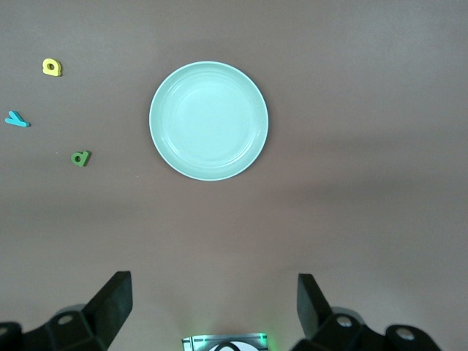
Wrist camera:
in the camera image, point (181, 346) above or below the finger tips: below
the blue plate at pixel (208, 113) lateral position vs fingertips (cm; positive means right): -3.3
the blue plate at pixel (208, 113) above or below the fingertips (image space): above
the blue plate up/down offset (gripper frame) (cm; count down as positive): -13.0
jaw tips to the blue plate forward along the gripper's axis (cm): 34.1
